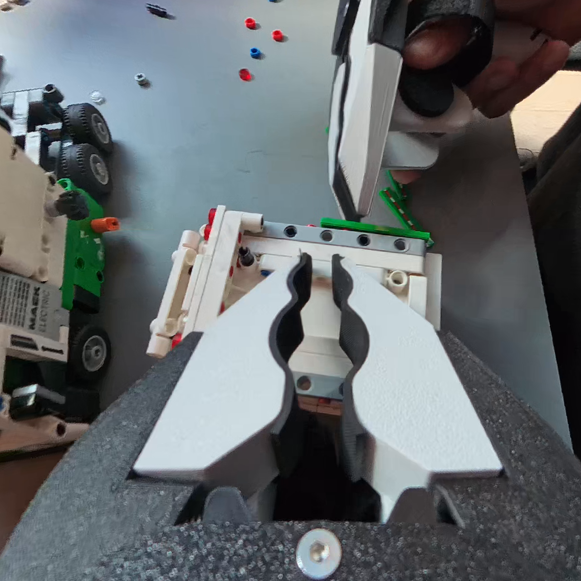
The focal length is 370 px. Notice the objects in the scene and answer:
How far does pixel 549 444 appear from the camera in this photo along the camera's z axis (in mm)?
63

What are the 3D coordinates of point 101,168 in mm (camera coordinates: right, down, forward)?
(-113, -75, 240)

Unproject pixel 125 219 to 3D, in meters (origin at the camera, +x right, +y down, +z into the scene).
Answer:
(-0.101, -0.044, 0.241)

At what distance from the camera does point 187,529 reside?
0.174 ft

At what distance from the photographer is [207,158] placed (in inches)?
9.95

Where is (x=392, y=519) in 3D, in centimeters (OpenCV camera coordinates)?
(1.6, 3.6, 5.4)

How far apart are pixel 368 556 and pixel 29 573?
0.047 meters

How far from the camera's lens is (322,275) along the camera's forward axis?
15.5 centimetres

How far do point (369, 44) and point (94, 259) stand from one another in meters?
0.170

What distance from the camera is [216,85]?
0.277 m

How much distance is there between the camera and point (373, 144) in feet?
0.485

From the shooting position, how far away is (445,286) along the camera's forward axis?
0.203m

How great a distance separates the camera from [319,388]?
0.137m

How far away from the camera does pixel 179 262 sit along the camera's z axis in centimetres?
16.2
